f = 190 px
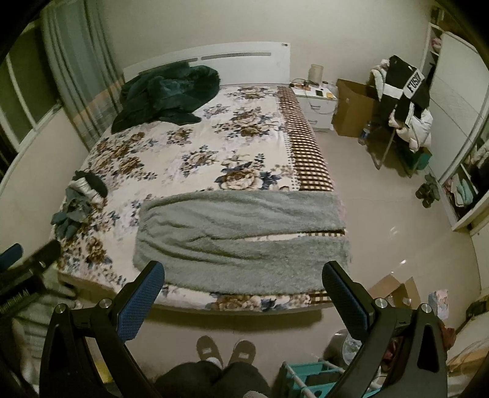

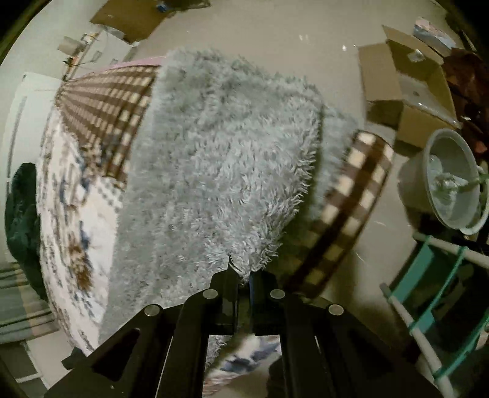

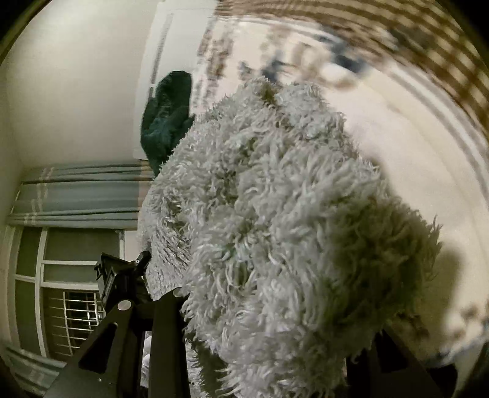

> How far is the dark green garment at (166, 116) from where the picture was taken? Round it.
147cm.
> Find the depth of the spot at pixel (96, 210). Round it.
204cm.
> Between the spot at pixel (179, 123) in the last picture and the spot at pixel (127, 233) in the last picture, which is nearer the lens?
The spot at pixel (179, 123) in the last picture.
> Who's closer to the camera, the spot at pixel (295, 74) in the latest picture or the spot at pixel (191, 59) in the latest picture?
The spot at pixel (295, 74) in the latest picture.
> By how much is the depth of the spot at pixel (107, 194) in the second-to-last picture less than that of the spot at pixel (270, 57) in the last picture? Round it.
8cm.
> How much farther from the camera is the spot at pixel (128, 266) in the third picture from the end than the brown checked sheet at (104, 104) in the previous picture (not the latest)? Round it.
37cm.
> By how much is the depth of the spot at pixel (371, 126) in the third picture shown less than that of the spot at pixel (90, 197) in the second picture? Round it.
13cm.
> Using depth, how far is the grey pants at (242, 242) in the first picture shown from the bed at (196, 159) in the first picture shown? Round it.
53cm.
